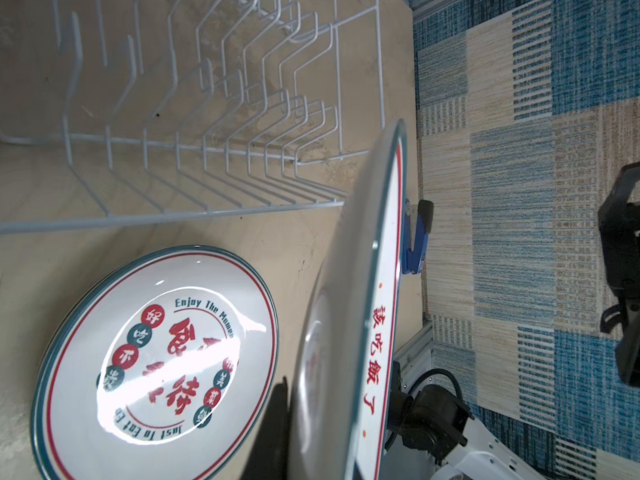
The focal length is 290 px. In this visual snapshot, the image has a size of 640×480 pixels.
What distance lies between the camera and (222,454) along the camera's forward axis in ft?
0.908

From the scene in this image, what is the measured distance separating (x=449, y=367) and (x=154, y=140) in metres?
0.815

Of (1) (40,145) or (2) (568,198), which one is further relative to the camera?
(2) (568,198)

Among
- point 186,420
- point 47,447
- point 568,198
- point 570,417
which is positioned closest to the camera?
point 47,447

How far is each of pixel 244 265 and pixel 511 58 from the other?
693mm

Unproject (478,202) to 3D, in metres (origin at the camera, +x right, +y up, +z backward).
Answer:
(0.363, 0.081, -0.688)

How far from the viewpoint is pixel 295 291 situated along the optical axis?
0.392 m

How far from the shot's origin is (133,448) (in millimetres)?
228

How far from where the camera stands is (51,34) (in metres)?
0.194

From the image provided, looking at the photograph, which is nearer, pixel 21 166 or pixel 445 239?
pixel 21 166

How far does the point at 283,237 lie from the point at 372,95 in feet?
1.090

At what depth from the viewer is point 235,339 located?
30.2 centimetres

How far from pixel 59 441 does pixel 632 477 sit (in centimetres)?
89.3

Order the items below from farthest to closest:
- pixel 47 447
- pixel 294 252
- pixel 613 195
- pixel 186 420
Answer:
1. pixel 294 252
2. pixel 186 420
3. pixel 613 195
4. pixel 47 447

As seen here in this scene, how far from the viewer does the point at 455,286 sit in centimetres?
74.1

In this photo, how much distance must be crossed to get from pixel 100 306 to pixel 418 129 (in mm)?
763

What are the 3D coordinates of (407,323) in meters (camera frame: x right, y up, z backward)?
(0.194, -0.177, -0.670)

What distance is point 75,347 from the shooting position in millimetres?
188

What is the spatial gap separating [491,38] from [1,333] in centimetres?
87.5

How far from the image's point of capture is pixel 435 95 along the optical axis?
0.724 meters

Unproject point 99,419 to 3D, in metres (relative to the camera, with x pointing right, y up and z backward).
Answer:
(-0.168, -0.127, -0.210)

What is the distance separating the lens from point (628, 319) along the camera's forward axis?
24.8 centimetres

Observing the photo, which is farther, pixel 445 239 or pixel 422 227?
pixel 445 239
